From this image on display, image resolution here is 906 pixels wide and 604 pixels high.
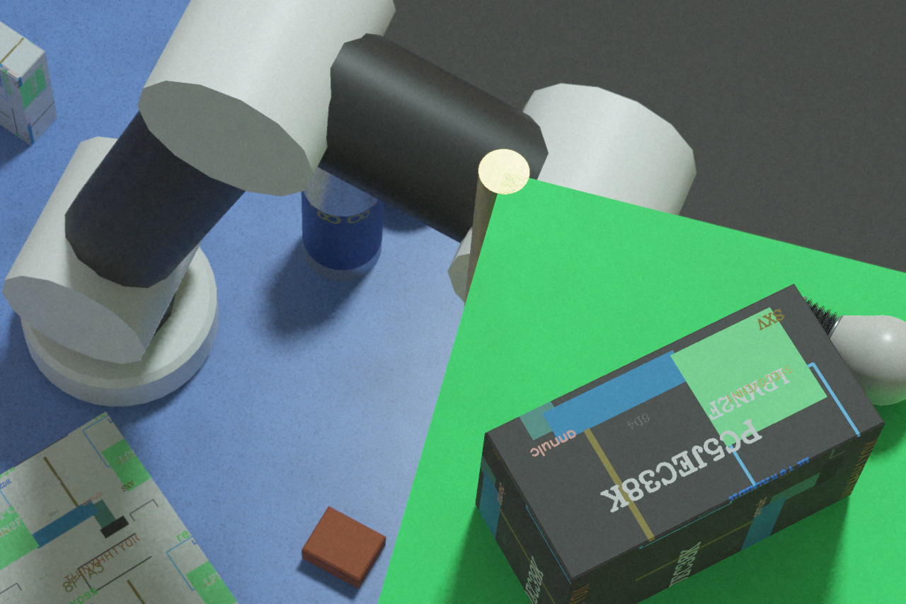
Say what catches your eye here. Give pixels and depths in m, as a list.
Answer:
- bulb [870,351]: 1.012 m
- block [343,547]: 1.541 m

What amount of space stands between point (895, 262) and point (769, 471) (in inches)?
66.24

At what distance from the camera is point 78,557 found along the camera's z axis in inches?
60.12

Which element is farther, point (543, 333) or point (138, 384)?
point (138, 384)

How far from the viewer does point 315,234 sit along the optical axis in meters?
1.59

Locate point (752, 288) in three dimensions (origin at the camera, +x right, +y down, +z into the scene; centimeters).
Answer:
(11.9, -0.5, 105.8)

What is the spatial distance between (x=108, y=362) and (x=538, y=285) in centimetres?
56.4

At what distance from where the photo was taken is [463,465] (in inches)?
40.17

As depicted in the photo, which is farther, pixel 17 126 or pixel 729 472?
pixel 17 126

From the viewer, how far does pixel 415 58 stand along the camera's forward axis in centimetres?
125.1

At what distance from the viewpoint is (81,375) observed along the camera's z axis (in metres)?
1.56

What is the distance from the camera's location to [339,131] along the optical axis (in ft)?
4.04

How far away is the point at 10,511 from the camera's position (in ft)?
5.04

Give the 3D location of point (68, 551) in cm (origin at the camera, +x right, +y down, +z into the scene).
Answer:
(-22.0, 14.3, 152.8)

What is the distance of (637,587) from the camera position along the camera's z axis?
0.98 metres

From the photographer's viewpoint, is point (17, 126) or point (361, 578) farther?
point (17, 126)

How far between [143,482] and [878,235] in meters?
1.23

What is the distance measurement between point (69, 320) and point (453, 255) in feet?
0.84
